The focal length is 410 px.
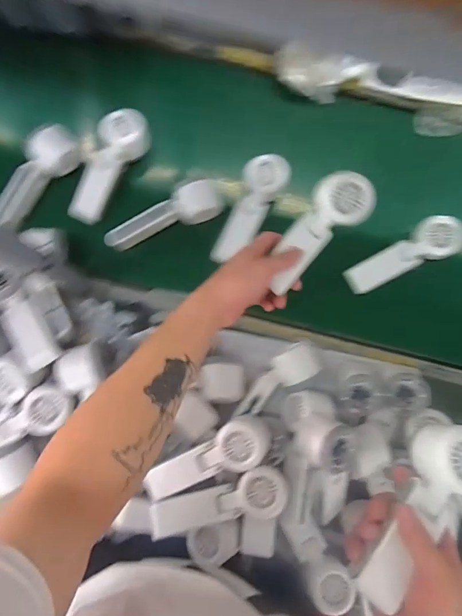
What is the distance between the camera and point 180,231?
2.593 ft

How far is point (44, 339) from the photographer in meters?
0.521

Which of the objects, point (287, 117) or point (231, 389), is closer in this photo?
point (231, 389)

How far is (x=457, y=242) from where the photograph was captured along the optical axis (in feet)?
1.943

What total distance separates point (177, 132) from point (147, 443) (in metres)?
0.740

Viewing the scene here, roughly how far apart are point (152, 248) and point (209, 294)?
0.381m

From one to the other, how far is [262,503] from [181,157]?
0.745m

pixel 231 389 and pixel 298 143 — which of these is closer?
pixel 231 389

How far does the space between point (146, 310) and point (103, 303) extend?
61 mm

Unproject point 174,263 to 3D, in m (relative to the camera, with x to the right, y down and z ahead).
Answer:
(-0.110, -0.087, 0.808)

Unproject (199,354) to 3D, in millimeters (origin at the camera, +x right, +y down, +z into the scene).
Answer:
(-31, 46, 415)

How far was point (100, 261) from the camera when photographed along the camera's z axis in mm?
695

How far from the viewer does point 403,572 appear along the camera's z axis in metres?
0.326

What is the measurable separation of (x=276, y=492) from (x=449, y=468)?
20.9cm

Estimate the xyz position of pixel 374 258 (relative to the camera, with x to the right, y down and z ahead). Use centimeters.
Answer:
(21.2, -7.3, 61.3)

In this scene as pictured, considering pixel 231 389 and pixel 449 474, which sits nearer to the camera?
pixel 449 474

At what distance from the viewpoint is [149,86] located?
2.759ft

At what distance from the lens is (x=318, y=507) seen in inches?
21.14

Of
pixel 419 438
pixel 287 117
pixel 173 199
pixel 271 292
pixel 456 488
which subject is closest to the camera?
pixel 456 488

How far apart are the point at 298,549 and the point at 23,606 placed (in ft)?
1.353

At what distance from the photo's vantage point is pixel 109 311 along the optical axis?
1.907 ft

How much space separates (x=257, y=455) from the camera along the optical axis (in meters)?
0.486

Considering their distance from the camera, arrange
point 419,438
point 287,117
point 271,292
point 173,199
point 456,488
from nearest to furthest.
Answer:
point 456,488 < point 419,438 < point 271,292 < point 173,199 < point 287,117
